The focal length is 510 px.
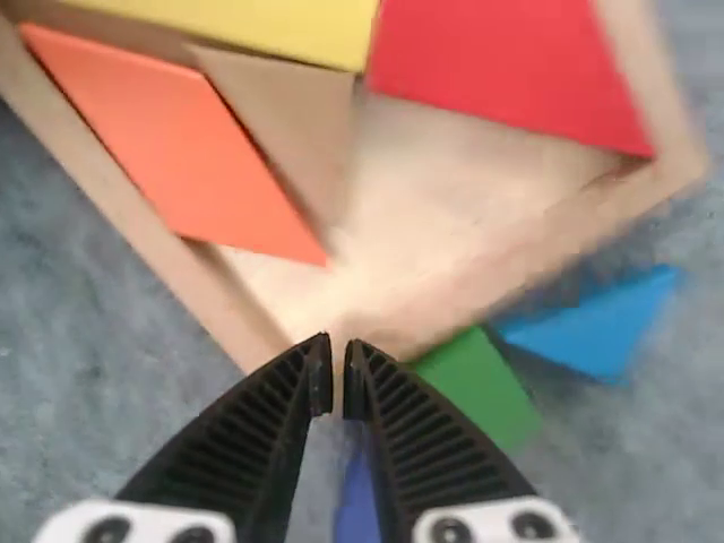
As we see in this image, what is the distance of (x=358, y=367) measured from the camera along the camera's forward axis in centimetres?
11.3

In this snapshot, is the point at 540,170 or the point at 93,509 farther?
the point at 540,170

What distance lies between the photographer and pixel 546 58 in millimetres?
114

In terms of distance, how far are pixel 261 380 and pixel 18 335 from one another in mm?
75

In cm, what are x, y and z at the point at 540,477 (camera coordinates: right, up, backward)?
(6.0, -6.9, -16.7)

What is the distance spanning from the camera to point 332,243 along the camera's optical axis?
0.440ft

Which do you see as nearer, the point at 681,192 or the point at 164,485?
the point at 164,485

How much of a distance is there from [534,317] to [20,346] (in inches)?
5.46

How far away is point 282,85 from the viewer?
112mm

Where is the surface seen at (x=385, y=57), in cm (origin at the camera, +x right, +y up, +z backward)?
(0.6, 4.5, -11.1)

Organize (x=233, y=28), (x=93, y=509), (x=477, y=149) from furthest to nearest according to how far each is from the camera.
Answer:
(x=477, y=149), (x=233, y=28), (x=93, y=509)

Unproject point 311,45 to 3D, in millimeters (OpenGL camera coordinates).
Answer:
(-9, 46, -108)

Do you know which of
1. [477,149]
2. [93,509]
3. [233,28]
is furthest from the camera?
[477,149]

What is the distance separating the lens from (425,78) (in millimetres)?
113

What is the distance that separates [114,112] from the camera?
0.113 m

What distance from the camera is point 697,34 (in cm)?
12.6

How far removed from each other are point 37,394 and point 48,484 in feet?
0.101

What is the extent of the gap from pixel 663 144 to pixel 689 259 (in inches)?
1.61

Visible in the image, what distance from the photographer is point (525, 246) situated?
0.132 m

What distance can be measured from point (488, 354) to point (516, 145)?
5.6cm

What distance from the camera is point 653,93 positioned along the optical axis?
4.77 inches

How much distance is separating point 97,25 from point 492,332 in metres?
0.122

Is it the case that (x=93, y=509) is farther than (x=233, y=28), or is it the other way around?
(x=233, y=28)
